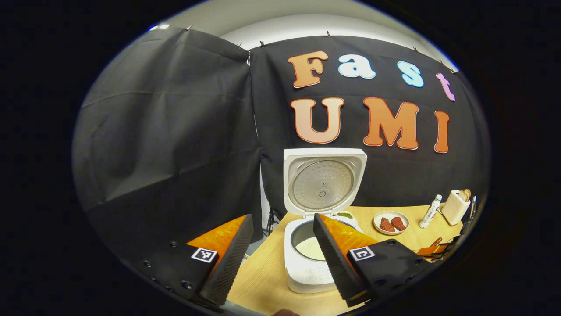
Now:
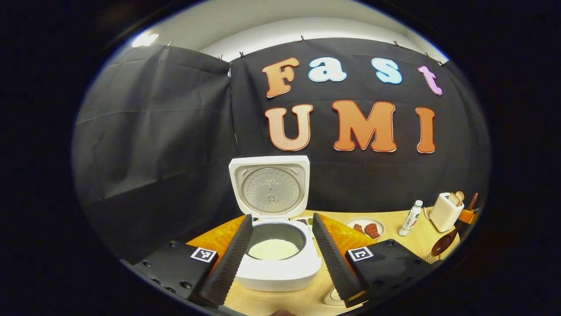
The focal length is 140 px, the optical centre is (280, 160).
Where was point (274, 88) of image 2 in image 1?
[302, 79]
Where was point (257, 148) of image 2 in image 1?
[279, 140]
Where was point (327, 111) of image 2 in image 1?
[358, 106]
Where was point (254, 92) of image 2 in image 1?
[278, 82]
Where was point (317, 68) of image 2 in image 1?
[347, 64]
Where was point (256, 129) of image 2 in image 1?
[278, 120]
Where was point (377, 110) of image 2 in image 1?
[403, 110]
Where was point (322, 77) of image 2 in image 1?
[352, 73]
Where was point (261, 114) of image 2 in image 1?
[286, 105]
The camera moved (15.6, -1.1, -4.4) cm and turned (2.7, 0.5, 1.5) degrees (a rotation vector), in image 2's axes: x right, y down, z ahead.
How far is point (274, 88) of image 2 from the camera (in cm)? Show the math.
Match in image 1: (302, 79)
Lens distortion: too large to triangulate
Depth ≈ 83.3 cm
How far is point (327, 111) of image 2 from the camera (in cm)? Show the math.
Match in image 1: (358, 106)
Lens distortion: too large to triangulate
Depth ≈ 70.5 cm
